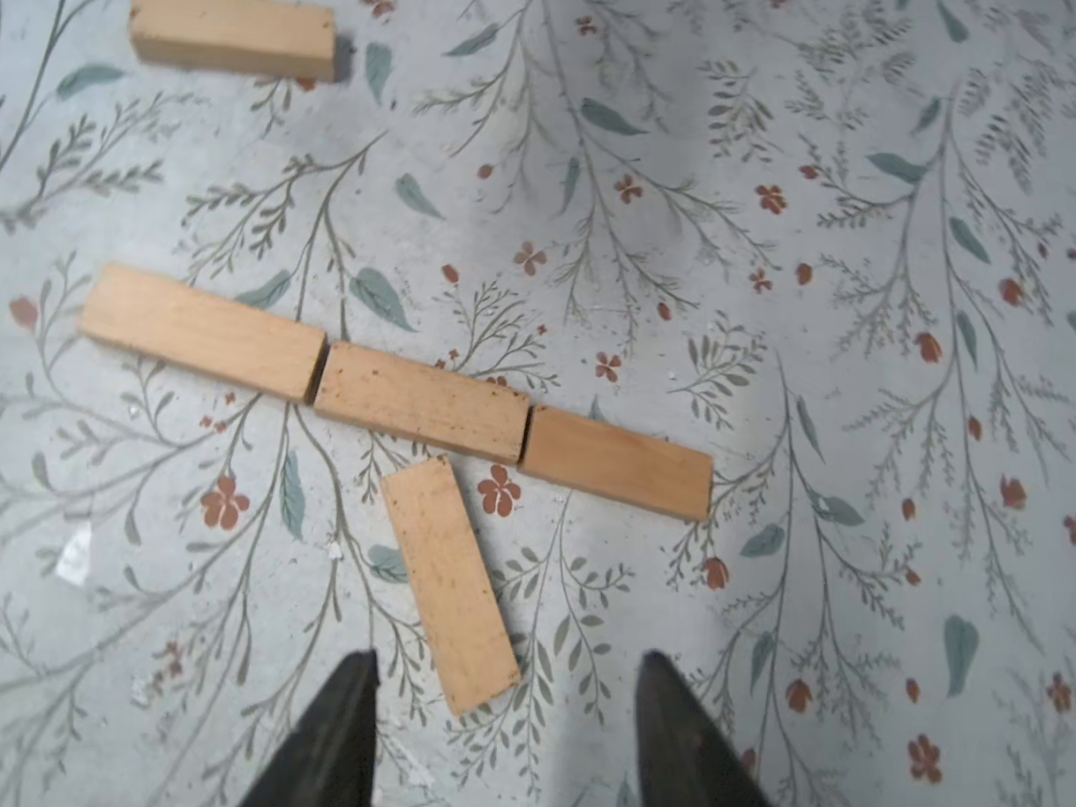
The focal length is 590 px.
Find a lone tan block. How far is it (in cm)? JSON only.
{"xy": [232, 32], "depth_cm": 24.0}
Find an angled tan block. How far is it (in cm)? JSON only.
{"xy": [449, 586], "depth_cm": 20.1}
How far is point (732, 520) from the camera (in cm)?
24.8
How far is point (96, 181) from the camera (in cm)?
22.3
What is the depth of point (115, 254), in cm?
21.7
